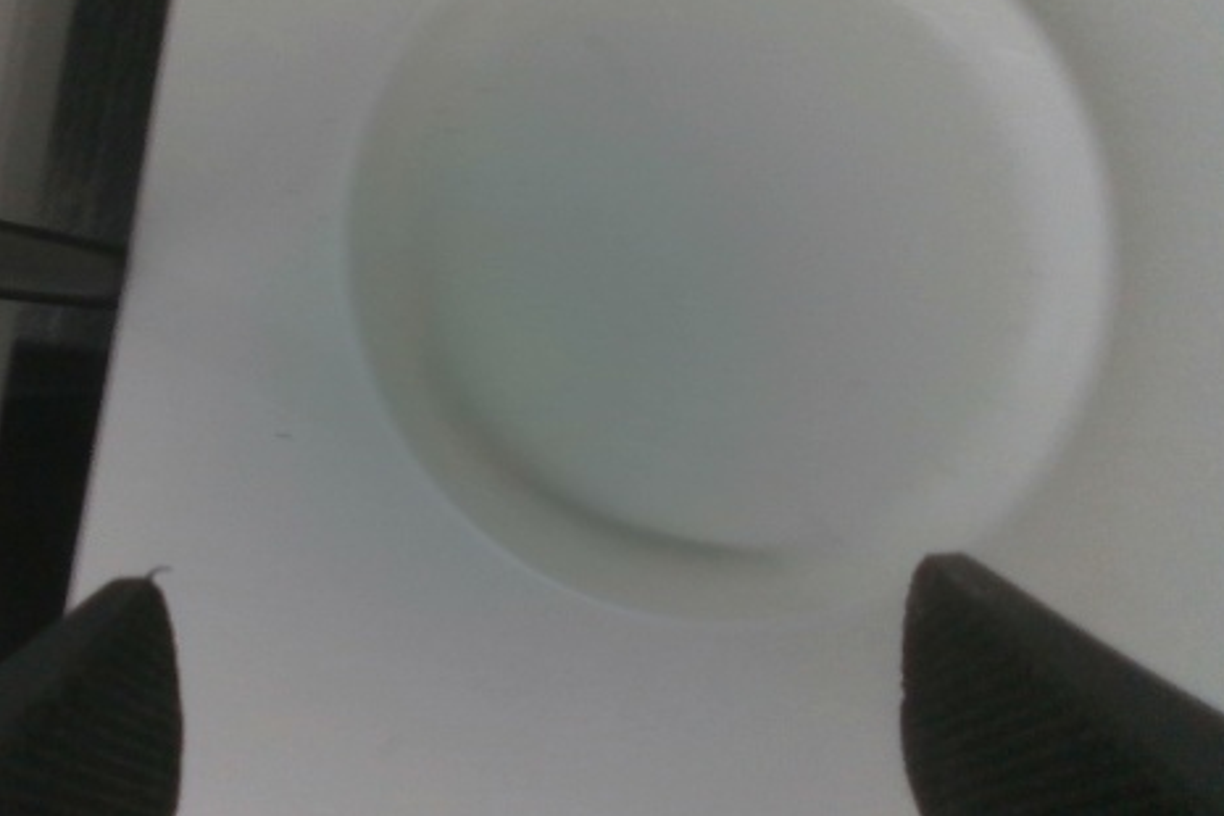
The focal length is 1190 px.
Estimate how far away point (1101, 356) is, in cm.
28.9
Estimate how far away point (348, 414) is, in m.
0.307
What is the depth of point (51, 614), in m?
0.327
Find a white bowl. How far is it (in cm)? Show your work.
Pixel: (725, 243)
Edge pixels: (351, 246), (1112, 246)
Size in the image = 1112 − 351 = 761 px
Physical size ≈ 18.6 cm
Distance from the camera = focal length × physical size / size in the image = 1190 × 18.6 / 761 = 29.1 cm
